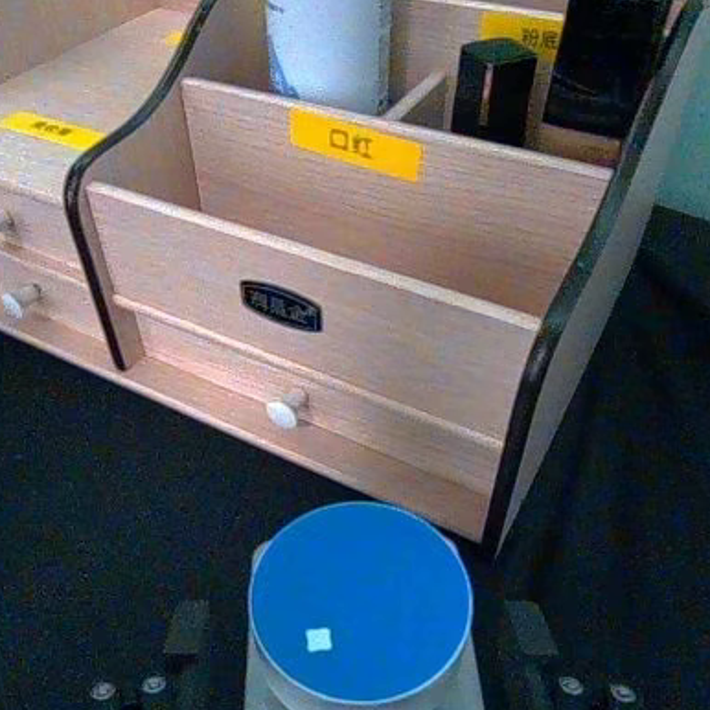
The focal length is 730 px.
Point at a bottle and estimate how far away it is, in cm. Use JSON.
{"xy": [330, 6], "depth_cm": 23.7}
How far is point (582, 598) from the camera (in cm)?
23.0
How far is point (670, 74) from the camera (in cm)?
20.4
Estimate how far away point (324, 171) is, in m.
0.260
